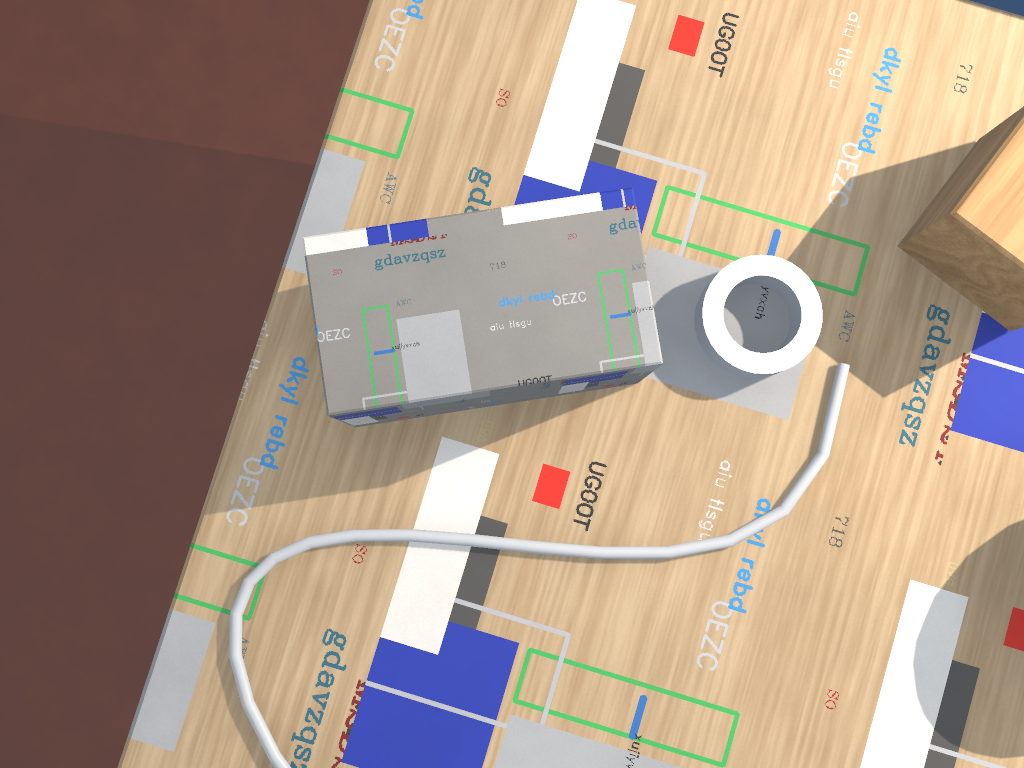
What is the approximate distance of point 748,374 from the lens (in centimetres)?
46.3

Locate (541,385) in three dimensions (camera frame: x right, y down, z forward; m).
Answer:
(0.011, 0.001, 0.410)

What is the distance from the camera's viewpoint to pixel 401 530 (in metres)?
0.464

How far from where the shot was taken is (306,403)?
47.3cm

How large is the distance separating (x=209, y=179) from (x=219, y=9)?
0.735 ft

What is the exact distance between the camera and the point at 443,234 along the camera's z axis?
0.401 meters

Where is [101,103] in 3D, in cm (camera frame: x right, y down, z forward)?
(-52.4, -35.8, 143.4)

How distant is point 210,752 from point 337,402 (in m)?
0.169

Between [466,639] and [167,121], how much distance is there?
114.4 cm

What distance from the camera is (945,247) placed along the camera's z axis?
0.450m

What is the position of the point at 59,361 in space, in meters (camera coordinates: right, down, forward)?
(-0.565, -0.028, 1.403)

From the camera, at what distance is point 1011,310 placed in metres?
0.458

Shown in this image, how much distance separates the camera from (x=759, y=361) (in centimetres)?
45.7

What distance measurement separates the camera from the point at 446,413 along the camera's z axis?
18.61 inches

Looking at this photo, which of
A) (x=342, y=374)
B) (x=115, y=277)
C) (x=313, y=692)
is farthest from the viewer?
(x=115, y=277)

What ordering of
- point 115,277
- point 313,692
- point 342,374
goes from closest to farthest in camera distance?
point 342,374 < point 313,692 < point 115,277

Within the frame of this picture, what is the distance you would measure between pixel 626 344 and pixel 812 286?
106mm

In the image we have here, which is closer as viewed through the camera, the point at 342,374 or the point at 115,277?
the point at 342,374

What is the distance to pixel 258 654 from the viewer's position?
463 mm

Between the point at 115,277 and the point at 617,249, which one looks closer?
the point at 617,249

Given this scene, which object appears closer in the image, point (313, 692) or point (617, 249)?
point (617, 249)

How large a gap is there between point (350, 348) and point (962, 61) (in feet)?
0.978

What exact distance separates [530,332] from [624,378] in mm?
56
